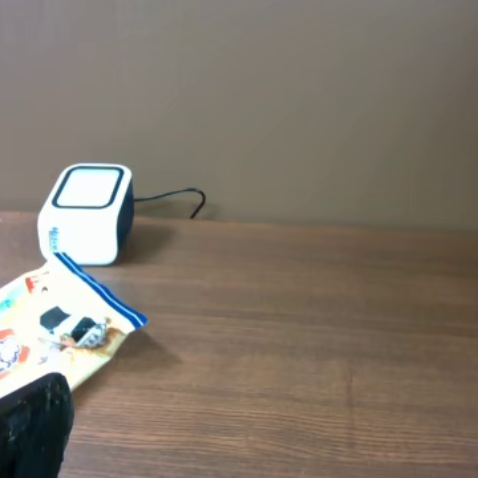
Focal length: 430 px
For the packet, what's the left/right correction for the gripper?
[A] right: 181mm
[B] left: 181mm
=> [B]
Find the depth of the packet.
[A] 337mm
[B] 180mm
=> [A]
